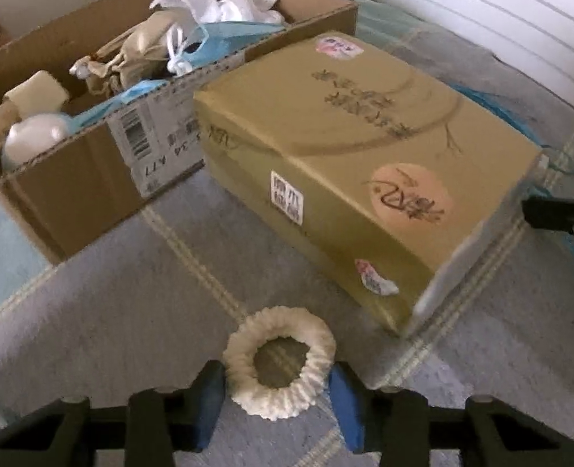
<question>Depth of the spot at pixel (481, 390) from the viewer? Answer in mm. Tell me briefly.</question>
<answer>Somewhere near 158mm.</answer>
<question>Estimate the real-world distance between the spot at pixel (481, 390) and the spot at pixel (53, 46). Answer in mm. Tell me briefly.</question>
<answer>The distance is about 318mm.</answer>
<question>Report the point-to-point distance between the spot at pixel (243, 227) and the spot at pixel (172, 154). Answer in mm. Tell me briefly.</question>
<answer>Best guess: 52mm.</answer>
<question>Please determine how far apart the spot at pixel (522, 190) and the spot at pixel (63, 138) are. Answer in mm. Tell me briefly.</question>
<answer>Somewhere around 204mm.</answer>
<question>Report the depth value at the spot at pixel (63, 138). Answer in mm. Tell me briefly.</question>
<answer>Approximately 166mm.</answer>
